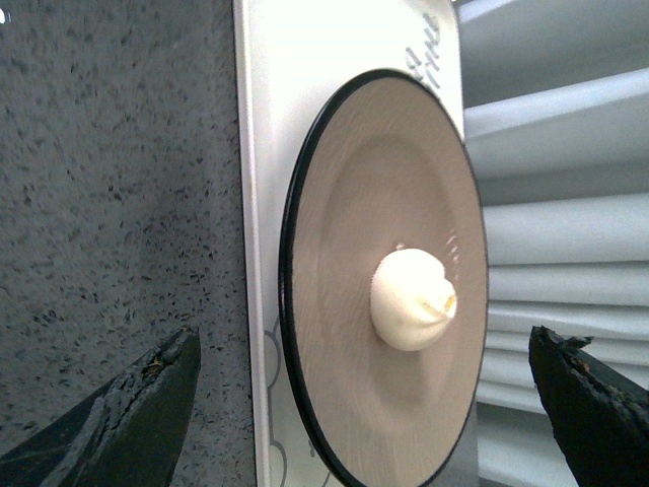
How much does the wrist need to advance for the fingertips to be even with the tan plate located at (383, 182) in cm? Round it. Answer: 15
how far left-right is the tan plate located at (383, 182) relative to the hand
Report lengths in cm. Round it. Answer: right by 3
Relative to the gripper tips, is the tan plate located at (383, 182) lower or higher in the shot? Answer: higher
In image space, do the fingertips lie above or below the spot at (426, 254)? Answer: below
